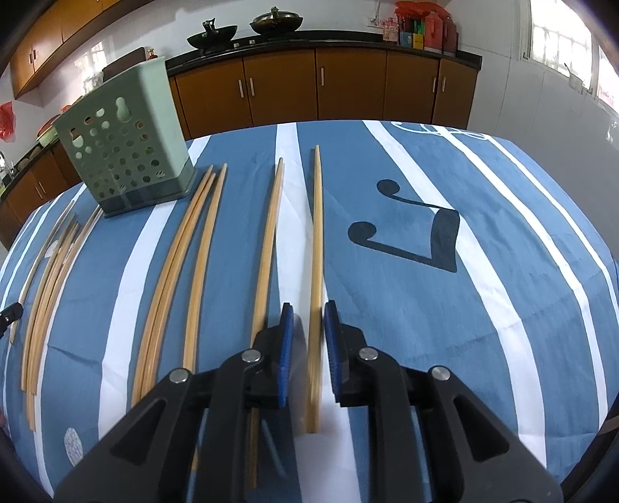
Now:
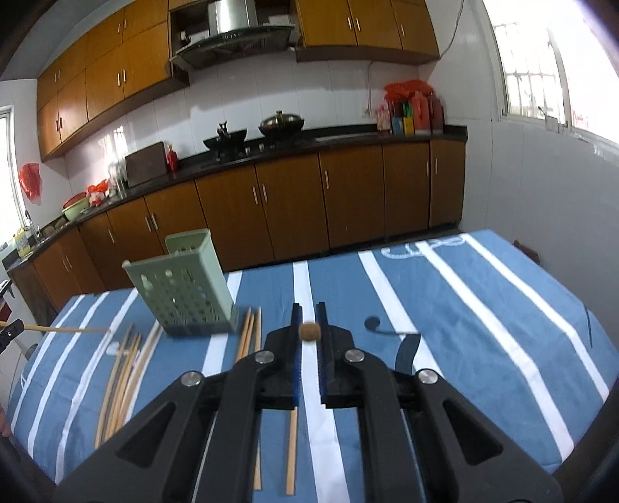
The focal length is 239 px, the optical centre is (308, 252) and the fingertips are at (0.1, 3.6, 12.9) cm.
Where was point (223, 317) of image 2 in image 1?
[170, 172]
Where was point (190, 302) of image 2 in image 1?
[126, 154]
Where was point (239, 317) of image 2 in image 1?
[195, 177]
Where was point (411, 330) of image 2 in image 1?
[445, 205]
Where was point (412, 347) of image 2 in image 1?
[450, 226]
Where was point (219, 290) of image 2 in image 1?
[168, 130]
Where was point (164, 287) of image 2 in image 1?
[95, 136]
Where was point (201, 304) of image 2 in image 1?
[141, 154]
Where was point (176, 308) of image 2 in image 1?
[110, 168]
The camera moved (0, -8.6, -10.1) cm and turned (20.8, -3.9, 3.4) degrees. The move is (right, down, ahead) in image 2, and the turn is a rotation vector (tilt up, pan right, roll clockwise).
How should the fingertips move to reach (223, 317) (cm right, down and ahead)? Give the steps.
Same point in image 1: (170, 172)
Lens distortion: too large to triangulate
Depth by eye ≈ 31.3 cm
Right of the camera ≈ -12.1 cm
Down from the camera ≈ 9.1 cm
Offset = (right, down, depth) - fingertips = (-12.1, 9.1, 31.3) - (0.1, 3.6, 12.9) = (-12.2, 5.5, 18.4) cm
Between the fingers? no
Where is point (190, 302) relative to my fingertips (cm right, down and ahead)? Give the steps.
Same point in image 1: (126, 154)
Lens distortion: too large to triangulate
Depth by eye ≈ 29.2 cm
Right of the camera ≈ -16.2 cm
Down from the camera ≈ 6.8 cm
Offset = (right, down, depth) - fingertips = (-16.2, 6.8, 29.2) - (0.1, 3.6, 12.9) = (-16.3, 3.2, 16.3) cm
Between the fingers? no
